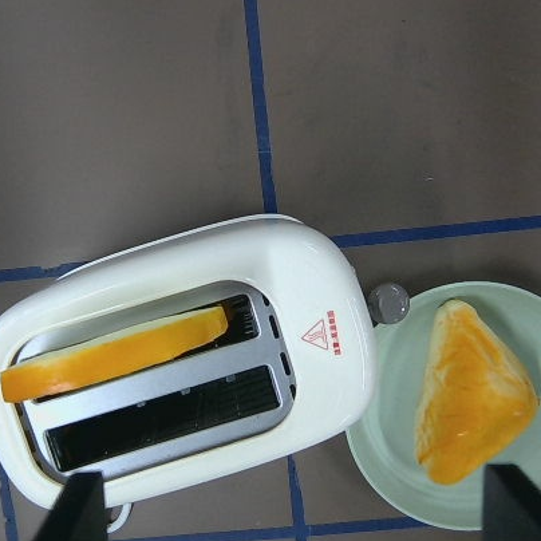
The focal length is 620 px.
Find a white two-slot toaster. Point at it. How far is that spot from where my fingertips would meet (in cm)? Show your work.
Where the fingertips would meet: at (290, 484), depth ~ 16.0 cm
White two-slot toaster: at (284, 382), depth ~ 34.2 cm
Ahead = object depth - fingertip depth = 34.2 - 16.0 = 18.2 cm
Right of the fingertips ~ 0.9 cm
Down from the fingertips ~ 1.2 cm
Total distance = sqrt(ahead**2 + right**2 + down**2) = sqrt(18.2**2 + 0.9**2 + 1.2**2) = 18.3 cm
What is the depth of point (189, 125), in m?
0.491
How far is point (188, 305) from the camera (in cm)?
34.2
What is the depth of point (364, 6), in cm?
47.8
